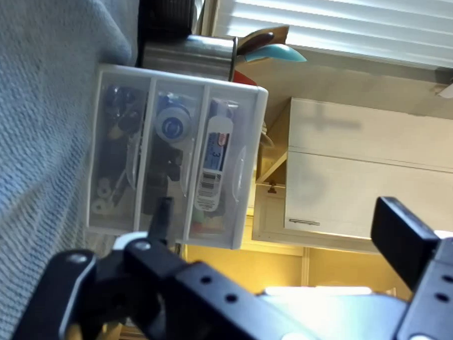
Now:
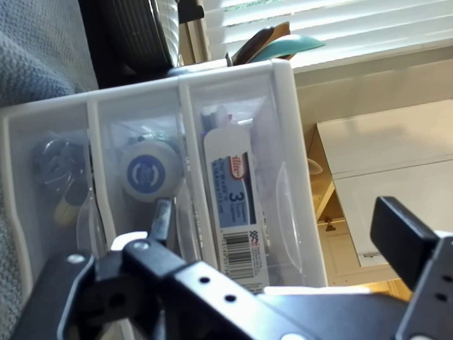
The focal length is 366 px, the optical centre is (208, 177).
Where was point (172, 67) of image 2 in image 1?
[190, 32]
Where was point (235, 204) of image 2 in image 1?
[214, 158]
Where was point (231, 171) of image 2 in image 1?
[218, 141]
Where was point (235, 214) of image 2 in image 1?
[213, 163]
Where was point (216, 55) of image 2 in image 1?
[225, 7]
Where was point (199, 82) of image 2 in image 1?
[216, 87]
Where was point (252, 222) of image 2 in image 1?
[220, 170]
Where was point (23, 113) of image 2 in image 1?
[112, 71]
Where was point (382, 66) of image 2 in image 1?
[362, 67]
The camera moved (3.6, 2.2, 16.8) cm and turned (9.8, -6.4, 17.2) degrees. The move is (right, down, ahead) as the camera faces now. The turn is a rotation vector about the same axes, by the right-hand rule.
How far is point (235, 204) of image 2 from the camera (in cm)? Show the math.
Same point in image 1: (214, 158)
Lens distortion: small
Corrected for the turn = (214, 158) rotated by (-9.8, 6.4, -17.2) degrees = (258, 213)
Disparity in x = 258 - 235 = 23 px
Pixels from centre = 258 - 208 = 50 px
Depth = (focal length * move right - pixels from centre * move ahead) / disparity = (366 * 3.6 - 50 * 16.8) / 23 = (1317.6 - 840) / 23 = 477.6 / 23 = 20.8 cm
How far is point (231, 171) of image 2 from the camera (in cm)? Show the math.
Same point in image 1: (218, 141)
Lens distortion: small
Corrected for the turn = (218, 141) rotated by (-9.8, 6.4, -17.2) degrees = (257, 195)
Disparity in x = 257 - 231 = 26 px
Pixels from centre = 257 - 208 = 49 px
Depth = (focal length * move right - pixels from centre * move ahead) / disparity = (366 * 3.6 - 49 * 16.8) / 26 = (1317.6 - 823.2) / 26 = 494.4 / 26 = 19.0 cm
